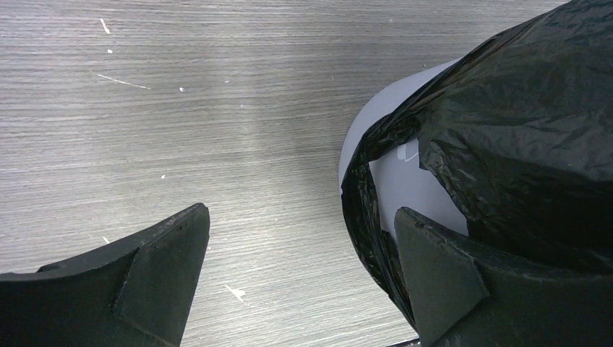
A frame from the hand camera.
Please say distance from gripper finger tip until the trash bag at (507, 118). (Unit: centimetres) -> About 9.2 cm.
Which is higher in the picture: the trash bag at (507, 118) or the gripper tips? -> The trash bag at (507, 118).
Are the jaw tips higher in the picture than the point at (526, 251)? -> Yes.
